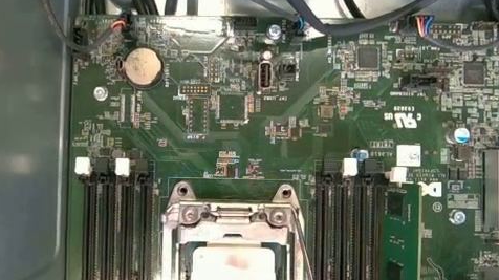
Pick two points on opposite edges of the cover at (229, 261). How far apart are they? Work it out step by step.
Actual span ≈ 7.8 cm
Edges: (163, 263), (308, 259)
Apparent span = √((308 − 163)² + (263 − 259)²) = 145 px
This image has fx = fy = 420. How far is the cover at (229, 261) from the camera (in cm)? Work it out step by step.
Depth = focal length × actual span ÷ apparent span = 420 × 7.8 ÷ 145 = 22.6 cm
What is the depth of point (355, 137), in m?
0.226
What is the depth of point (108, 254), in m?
0.223
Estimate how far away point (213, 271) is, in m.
0.216
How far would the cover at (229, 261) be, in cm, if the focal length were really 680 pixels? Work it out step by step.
Depth = focal length × actual span ÷ apparent span = 680 × 7.8 ÷ 145 = 36.6 cm
